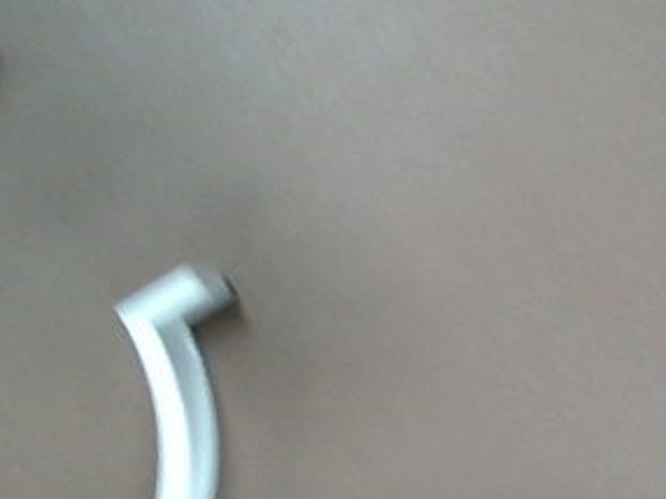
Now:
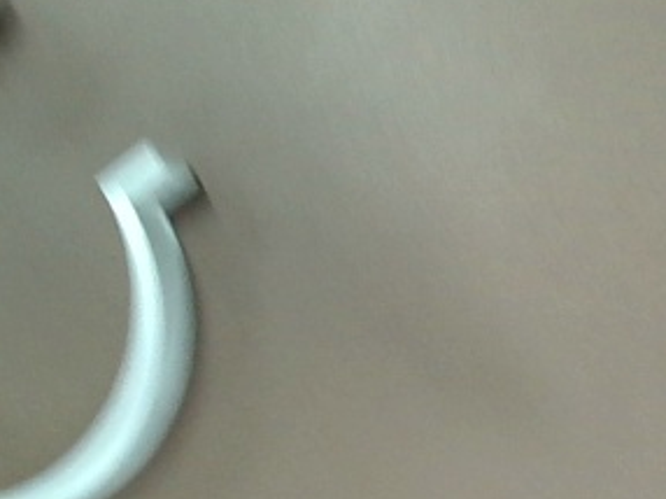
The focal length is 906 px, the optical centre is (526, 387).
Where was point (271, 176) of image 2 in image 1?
[326, 291]
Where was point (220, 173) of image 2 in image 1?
[256, 277]
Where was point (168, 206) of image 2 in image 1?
[194, 322]
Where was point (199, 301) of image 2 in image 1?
[227, 437]
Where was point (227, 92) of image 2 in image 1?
[273, 181]
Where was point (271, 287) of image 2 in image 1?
[320, 427]
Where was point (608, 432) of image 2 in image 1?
out of view
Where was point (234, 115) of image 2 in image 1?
[281, 211]
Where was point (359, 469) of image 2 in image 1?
out of view
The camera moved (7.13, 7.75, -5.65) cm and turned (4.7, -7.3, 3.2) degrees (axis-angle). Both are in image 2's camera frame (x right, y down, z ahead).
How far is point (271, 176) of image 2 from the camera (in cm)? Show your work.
In image 1: (326, 291)
Lens distortion: small
Corrected for the turn = (326, 291) rotated by (-4.7, 7.3, -3.2) degrees = (442, 375)
Shift in y = 375 − 176 = 199 px
Pixels from centre = 375 − 387 = -12 px
Depth = (focal length × move down − pixels from centre × move ahead) / shift = (906 × 7.75 − (-12) × (-5.65)) / 199 = (7021.5 − 67.8) / 199 = 6953.7 / 199 = 34.9 cm
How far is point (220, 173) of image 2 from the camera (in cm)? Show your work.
In image 1: (256, 277)
Lens distortion: small
Corrected for the turn = (256, 277) rotated by (-4.7, 7.3, -3.2) degrees = (375, 366)
Shift in y = 366 − 173 = 193 px
Pixels from centre = 366 − 387 = -21 px
Depth = (focal length × move down − pixels from centre × move ahead) / shift = (906 × 7.75 − (-21) × (-5.65)) / 193 = (7021.5 − 118.65) / 193 = 6902.85 / 193 = 35.8 cm
